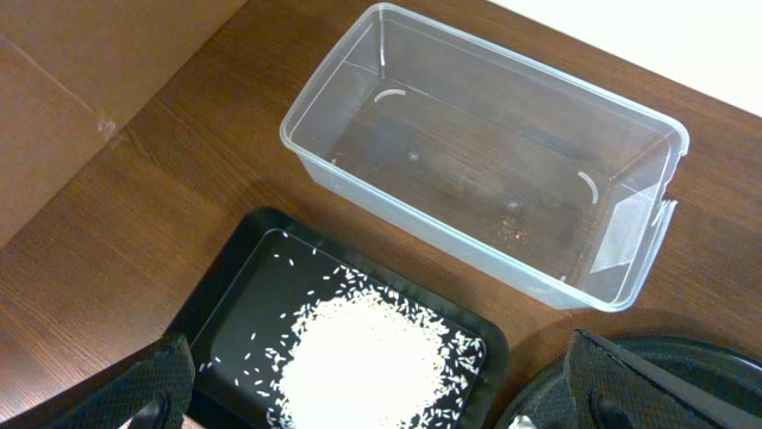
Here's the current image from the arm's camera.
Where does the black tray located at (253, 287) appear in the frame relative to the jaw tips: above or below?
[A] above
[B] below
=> A
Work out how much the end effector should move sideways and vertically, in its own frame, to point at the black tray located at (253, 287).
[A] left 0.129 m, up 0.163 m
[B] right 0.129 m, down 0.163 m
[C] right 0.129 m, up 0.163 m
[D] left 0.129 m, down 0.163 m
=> D
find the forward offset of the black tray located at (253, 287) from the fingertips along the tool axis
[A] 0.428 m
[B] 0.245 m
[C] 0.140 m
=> B
